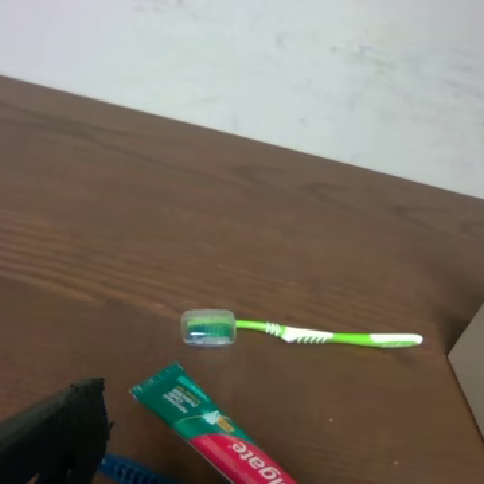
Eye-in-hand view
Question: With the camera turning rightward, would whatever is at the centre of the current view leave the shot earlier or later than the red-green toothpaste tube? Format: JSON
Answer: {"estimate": "later"}

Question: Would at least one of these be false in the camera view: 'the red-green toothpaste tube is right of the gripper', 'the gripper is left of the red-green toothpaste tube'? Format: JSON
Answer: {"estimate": "yes"}

